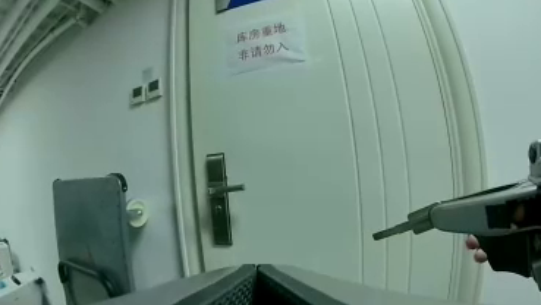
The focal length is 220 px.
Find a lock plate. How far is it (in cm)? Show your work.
Location: (216, 198)
Endpoints: (221, 152), (230, 245)
Apparent size = sqrt((230 - 221)**2 + (245 - 152)**2) = 93 px
Real size ~ 33.5 cm
Distance = focal length * real size / apparent size = 220 * 33.5 / 93 = 79.2 cm
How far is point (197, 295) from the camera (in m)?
0.07
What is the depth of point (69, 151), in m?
1.21
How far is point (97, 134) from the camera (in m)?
1.10
